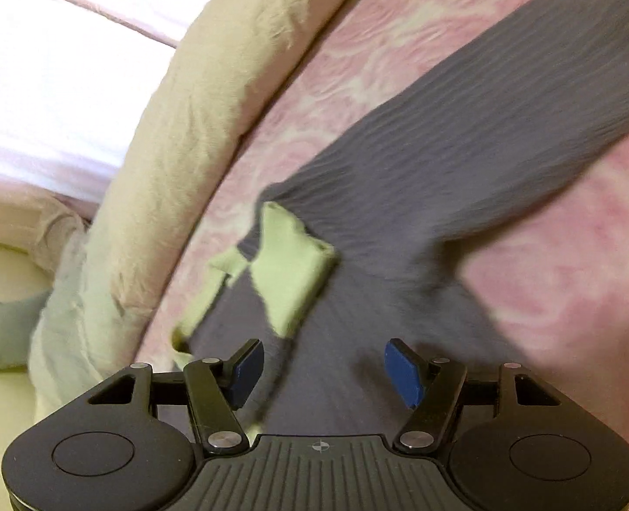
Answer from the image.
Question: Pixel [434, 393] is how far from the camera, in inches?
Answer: 3 in

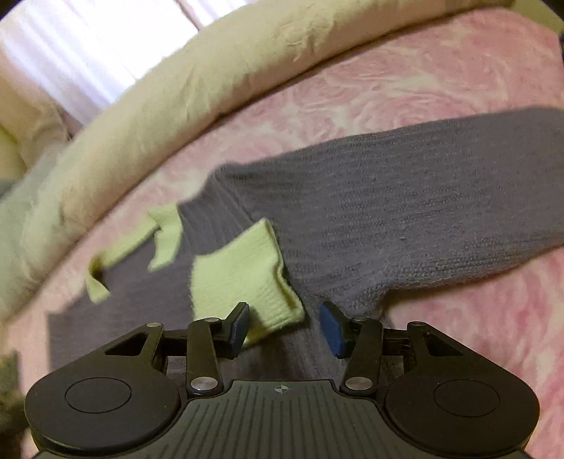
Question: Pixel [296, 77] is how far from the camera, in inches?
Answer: 12 in

